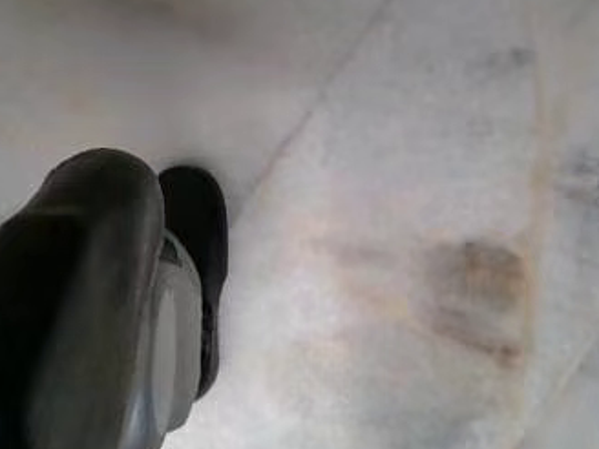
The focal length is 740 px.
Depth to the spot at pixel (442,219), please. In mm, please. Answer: 628 mm
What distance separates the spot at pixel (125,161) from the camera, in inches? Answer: 3.9 in
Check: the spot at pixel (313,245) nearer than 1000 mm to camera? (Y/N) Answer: Y
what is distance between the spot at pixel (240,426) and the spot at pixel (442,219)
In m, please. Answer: 0.243 m
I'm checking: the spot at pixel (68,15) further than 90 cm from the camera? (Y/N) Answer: N
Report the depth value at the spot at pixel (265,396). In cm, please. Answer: 64.0 cm
